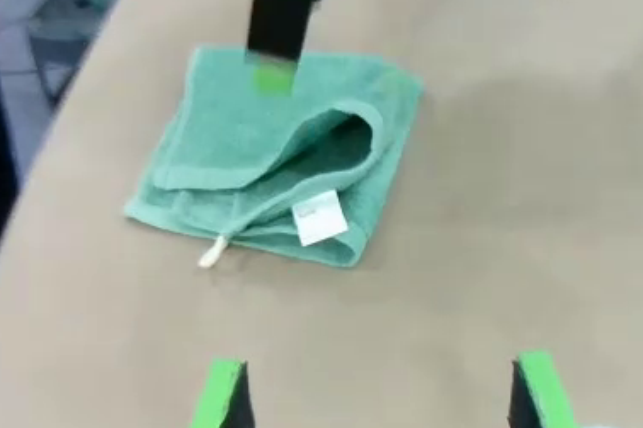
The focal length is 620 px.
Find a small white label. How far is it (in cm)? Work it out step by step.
Location: (320, 218)
Endpoints: (296, 226), (341, 210)
Apparent size = √((341 - 296)² + (226 - 210)²) = 48 px
Physical size ≈ 3.3 cm
Depth = focal length · physical size / apparent size = 620 · 3.3 / 48 = 42.6 cm
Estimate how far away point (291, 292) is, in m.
0.41
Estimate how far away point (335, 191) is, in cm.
44.4
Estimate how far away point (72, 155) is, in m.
0.47
